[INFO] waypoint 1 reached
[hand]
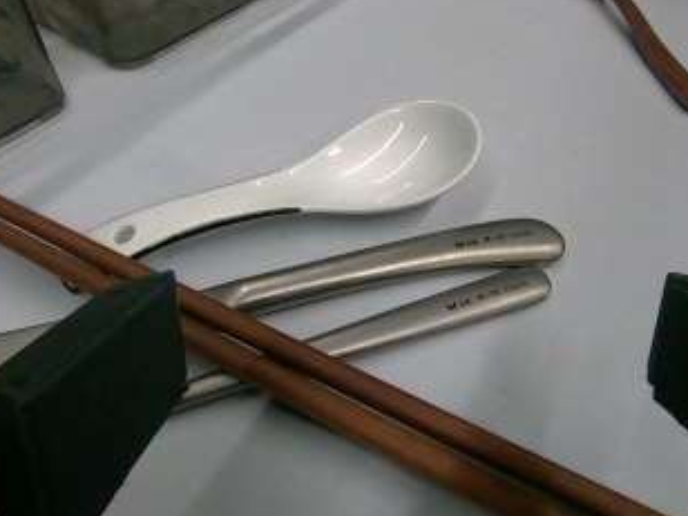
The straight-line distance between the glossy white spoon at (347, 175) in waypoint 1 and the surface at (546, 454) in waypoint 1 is 10.0 centimetres.
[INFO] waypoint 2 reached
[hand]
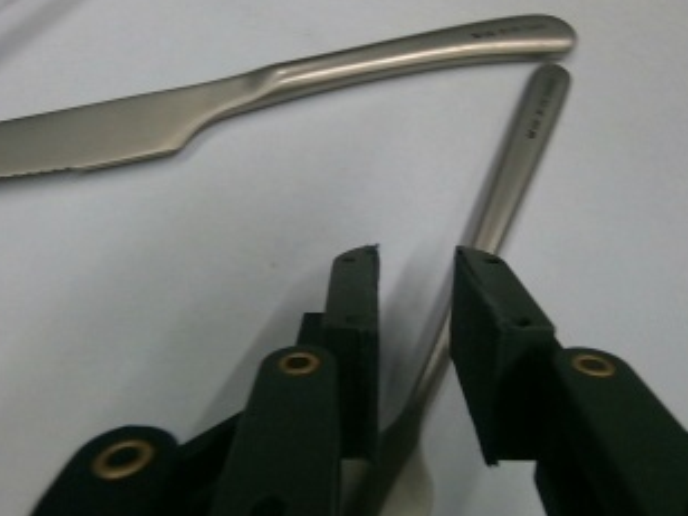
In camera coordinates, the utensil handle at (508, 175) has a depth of 14.1 centimetres.
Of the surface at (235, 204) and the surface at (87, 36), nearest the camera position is the surface at (235, 204).
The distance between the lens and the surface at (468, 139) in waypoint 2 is 14.6 centimetres.
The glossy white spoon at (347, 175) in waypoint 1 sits 15.9 centimetres from the camera.
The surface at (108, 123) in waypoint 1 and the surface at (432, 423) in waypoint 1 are 15.4 centimetres apart.
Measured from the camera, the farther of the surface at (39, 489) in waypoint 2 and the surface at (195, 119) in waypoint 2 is the surface at (195, 119) in waypoint 2.
